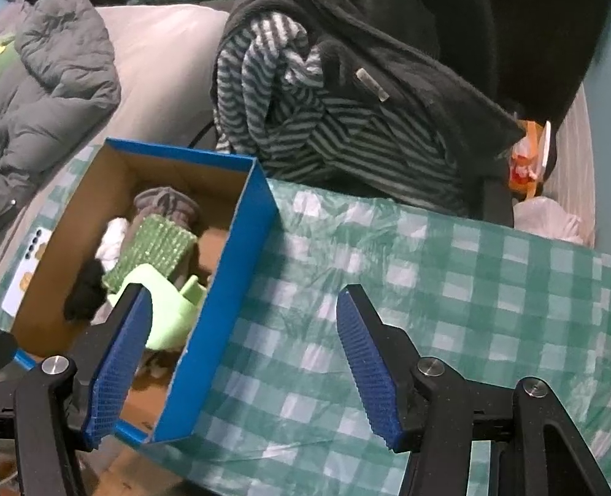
[INFO] viewer distance to pixel (x=342, y=91): 21.4 inches
[INFO] distance from camera to pixel (x=557, y=302): 15.3 inches
[INFO] more remote of pixel (x=406, y=213) and pixel (x=93, y=94): Pixel (x=93, y=94)
